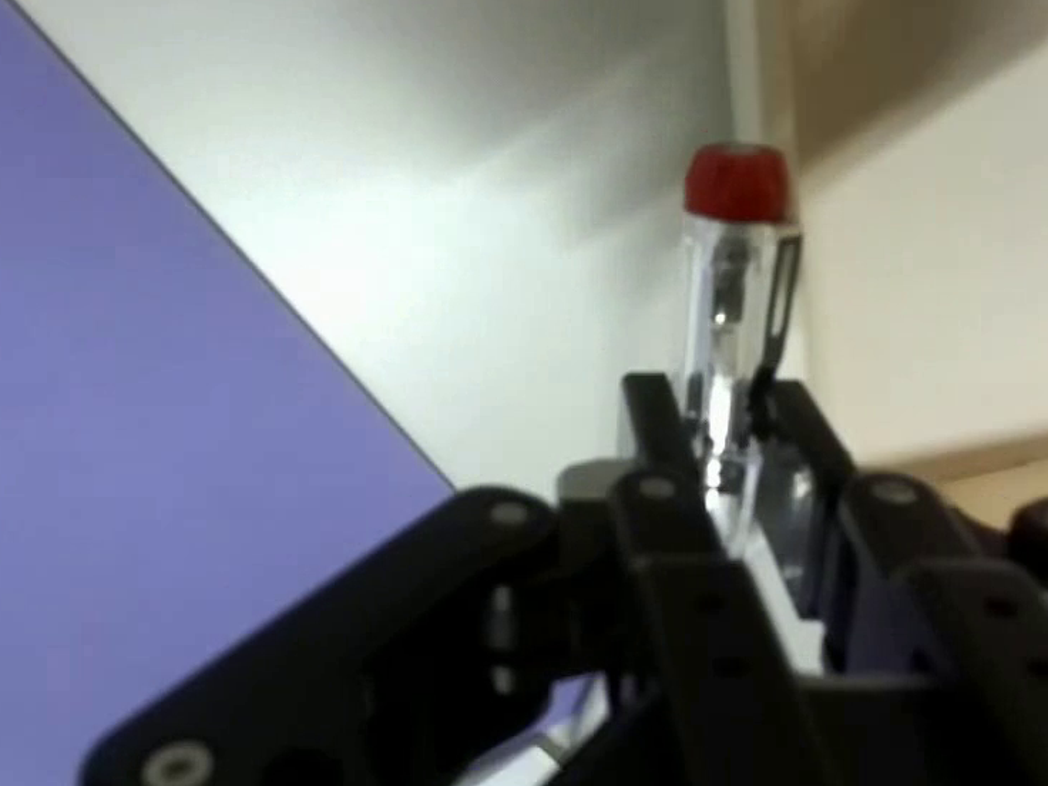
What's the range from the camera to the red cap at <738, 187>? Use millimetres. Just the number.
158
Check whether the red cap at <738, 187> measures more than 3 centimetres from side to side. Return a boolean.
false
